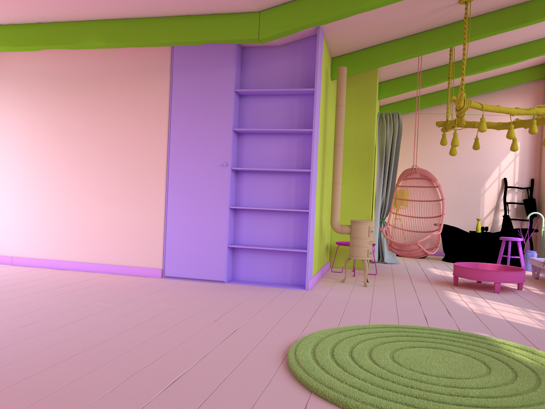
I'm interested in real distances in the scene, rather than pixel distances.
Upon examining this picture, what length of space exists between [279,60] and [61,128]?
3.00 m

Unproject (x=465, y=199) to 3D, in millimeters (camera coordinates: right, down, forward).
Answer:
(4170, -227, 10201)

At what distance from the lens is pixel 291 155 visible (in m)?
5.77

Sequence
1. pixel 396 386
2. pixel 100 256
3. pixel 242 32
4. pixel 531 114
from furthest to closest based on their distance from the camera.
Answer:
pixel 100 256 > pixel 531 114 > pixel 242 32 > pixel 396 386

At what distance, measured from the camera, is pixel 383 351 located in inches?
123

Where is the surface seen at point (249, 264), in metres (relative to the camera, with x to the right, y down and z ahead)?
(-0.29, 0.69, 5.90)

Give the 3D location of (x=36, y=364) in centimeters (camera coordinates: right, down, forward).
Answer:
(-138, 90, 276)

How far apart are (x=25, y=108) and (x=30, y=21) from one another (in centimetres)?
140

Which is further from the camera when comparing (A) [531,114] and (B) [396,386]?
(A) [531,114]

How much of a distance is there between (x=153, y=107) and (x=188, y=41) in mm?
1219

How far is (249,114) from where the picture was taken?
5890 mm

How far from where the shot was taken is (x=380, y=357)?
9.79ft

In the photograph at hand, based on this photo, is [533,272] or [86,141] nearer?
[86,141]

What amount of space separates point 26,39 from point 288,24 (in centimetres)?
307

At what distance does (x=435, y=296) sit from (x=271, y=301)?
2.02 metres

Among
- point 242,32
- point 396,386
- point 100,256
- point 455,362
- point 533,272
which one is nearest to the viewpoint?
point 396,386

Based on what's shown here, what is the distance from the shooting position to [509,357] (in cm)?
316

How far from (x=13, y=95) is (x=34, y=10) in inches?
70.8

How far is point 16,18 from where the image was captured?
5.29m

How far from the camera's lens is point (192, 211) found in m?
5.80

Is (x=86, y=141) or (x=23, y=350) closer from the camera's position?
(x=23, y=350)

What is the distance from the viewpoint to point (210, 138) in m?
5.74

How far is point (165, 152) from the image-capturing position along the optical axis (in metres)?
5.90
